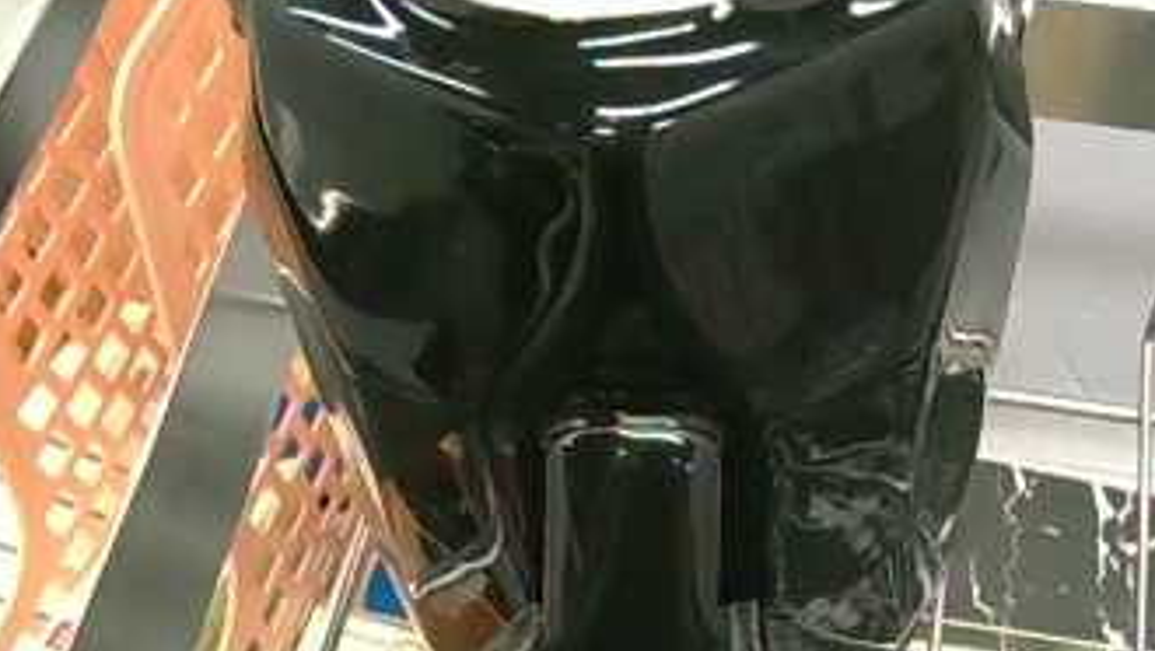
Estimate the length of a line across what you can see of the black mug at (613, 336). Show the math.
True span ≈ 6.8 cm
Edges: (302, 336), (995, 336)
Span in pixels = 995 - 302 = 693 px
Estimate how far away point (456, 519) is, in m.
0.14
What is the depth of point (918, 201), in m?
0.12
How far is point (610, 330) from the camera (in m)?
0.12
